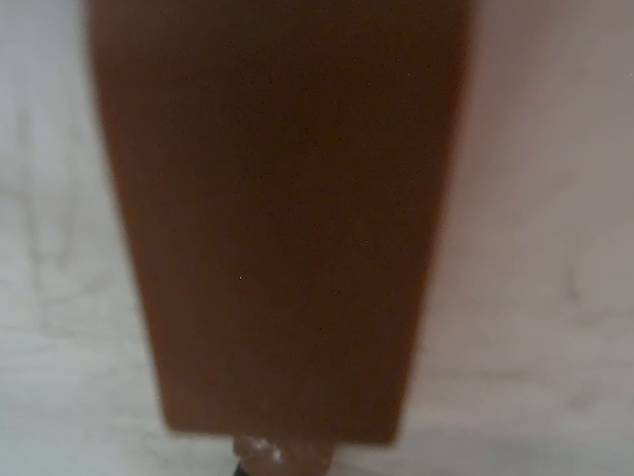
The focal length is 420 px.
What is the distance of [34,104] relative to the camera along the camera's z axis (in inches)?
1.65

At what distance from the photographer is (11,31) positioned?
39 millimetres

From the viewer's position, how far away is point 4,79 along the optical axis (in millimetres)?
41

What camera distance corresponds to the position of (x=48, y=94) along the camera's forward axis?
1.63 inches
